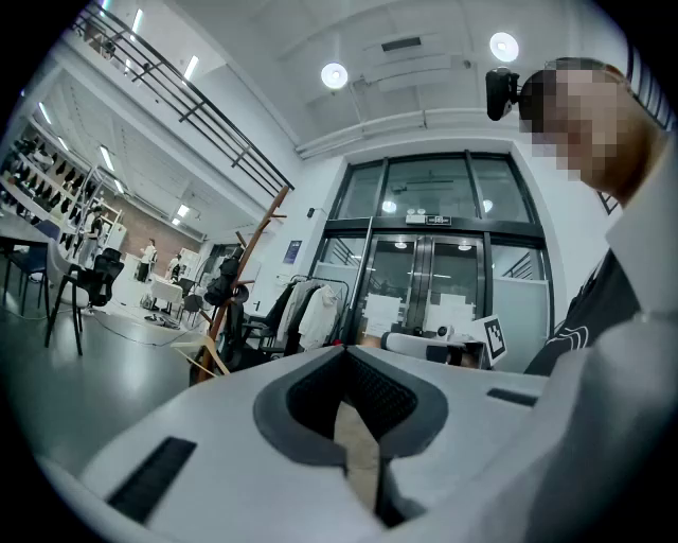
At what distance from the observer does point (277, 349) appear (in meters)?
1.240

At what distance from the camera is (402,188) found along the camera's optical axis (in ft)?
8.784

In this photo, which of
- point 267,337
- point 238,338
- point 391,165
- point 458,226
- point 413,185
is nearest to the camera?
point 238,338

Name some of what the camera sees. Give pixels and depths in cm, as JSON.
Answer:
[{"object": "stand", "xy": [248, 252], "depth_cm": 68.5}]

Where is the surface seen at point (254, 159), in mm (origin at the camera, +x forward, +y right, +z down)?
(2615, -1731, -2210)

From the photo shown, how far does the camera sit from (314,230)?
8.770 feet

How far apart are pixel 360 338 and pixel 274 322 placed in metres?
1.120

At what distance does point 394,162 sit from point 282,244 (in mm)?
2932

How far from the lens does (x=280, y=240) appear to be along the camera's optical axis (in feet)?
9.728

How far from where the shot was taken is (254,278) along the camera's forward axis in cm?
287.2

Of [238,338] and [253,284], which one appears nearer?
[238,338]

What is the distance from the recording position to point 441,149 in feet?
7.925

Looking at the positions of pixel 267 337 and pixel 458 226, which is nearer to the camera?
pixel 458 226

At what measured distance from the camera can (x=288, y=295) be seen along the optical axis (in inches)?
78.72

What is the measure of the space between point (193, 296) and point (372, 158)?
16.340 ft

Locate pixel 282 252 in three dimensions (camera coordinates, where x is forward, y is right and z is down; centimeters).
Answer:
(278.5, -106.1, -29.8)

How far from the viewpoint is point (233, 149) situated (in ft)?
7.216

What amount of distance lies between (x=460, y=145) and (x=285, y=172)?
377.6 centimetres
